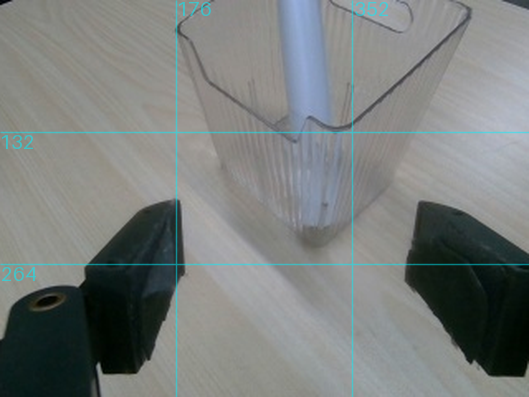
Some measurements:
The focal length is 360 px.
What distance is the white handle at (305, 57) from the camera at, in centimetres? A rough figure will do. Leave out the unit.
18
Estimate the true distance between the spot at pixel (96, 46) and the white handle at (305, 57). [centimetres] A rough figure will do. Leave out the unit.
28
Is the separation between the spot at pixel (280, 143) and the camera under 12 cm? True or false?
false
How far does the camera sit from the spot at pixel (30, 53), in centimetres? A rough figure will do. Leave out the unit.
36
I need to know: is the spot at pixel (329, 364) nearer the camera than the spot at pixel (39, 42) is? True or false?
true
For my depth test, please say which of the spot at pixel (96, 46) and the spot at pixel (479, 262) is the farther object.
spot at pixel (96, 46)
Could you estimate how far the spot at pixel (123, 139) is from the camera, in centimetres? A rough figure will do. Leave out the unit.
29
